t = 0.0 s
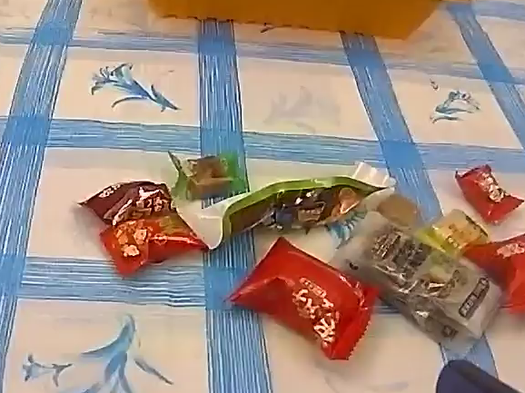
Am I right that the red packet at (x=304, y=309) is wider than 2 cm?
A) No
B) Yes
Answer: B
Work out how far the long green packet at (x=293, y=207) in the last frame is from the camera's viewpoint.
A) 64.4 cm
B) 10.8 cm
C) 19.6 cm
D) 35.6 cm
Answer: D
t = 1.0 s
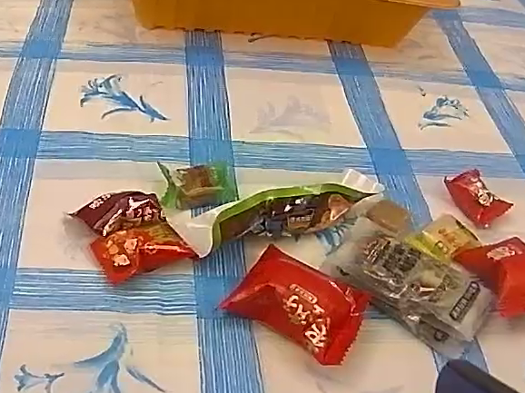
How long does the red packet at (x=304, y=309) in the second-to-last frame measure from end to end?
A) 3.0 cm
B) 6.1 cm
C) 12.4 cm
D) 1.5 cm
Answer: B
